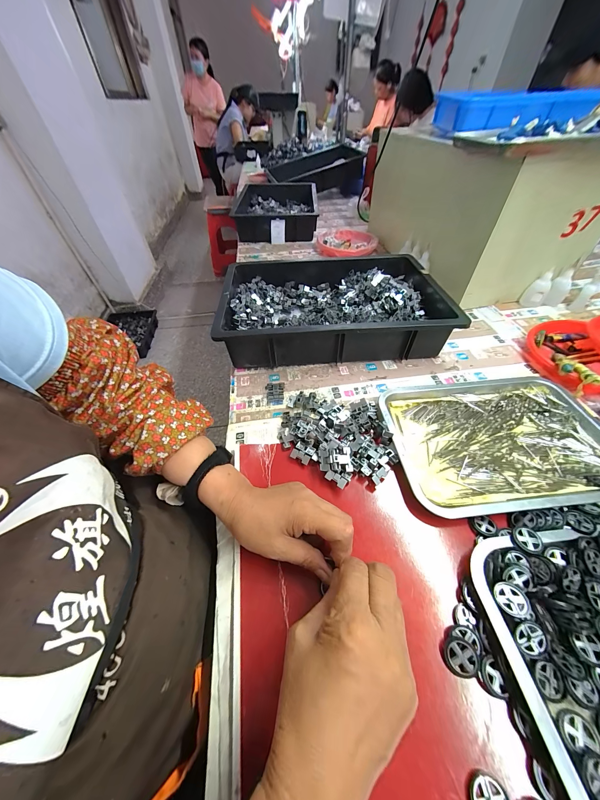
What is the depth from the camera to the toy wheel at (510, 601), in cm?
25.3
